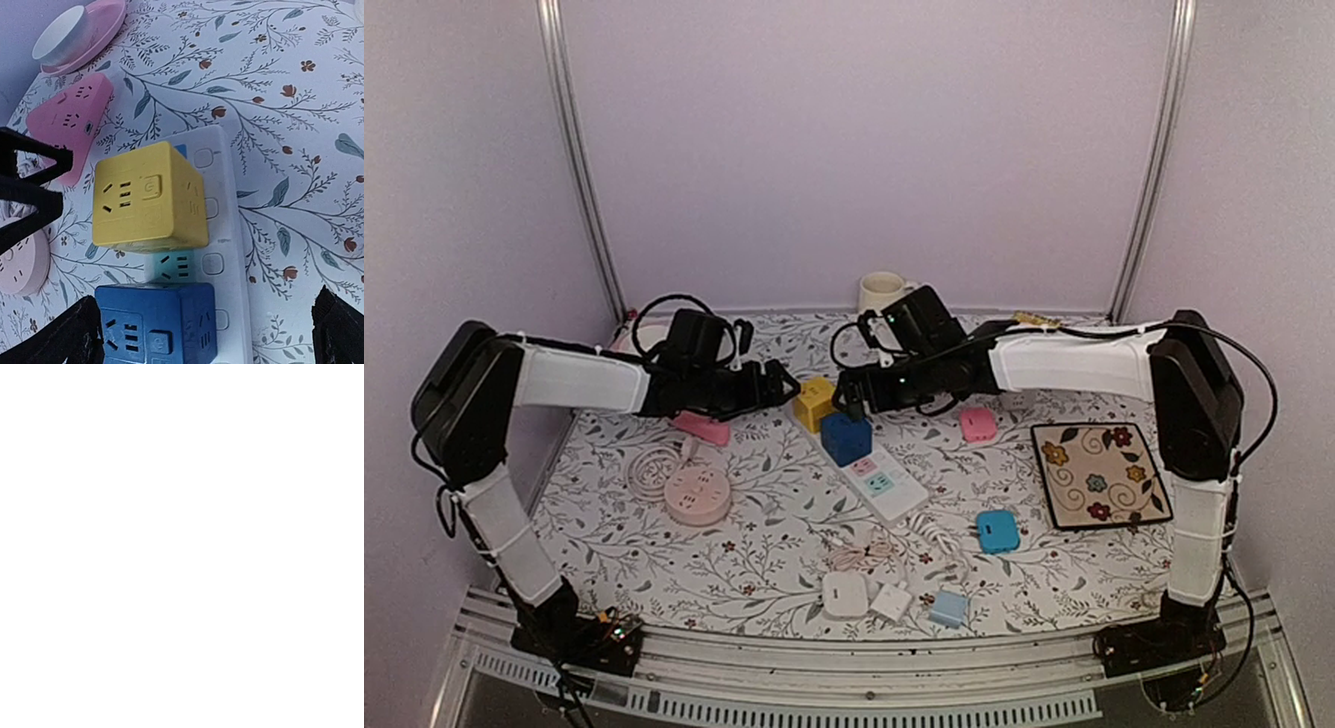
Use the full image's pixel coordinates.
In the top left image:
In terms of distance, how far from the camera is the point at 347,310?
6.8 cm

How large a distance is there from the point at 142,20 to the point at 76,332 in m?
0.431

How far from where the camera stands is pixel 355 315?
6.3 centimetres

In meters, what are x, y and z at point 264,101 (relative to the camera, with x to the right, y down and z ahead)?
(0.080, -0.078, 0.234)

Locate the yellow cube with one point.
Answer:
(150, 196)

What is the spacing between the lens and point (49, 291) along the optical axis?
0.897 feet

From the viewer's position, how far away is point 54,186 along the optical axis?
319 millimetres

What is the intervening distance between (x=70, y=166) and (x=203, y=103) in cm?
14.6

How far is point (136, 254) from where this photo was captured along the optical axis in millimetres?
240

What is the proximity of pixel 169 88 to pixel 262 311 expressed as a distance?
0.819ft

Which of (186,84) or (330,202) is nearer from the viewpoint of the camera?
(330,202)

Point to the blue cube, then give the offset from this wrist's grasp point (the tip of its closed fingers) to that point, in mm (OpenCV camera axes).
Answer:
[157, 327], offset (-23, 24, 28)

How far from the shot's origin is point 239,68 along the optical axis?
0.258 meters

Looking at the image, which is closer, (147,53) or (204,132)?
(204,132)

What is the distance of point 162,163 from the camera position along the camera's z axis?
0.491 ft

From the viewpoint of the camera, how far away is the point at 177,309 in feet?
0.395

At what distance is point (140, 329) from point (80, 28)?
15.73 inches

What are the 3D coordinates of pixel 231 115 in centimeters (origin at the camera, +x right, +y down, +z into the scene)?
(4.7, -6.5, 24.4)

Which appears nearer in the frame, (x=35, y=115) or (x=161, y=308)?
(x=161, y=308)
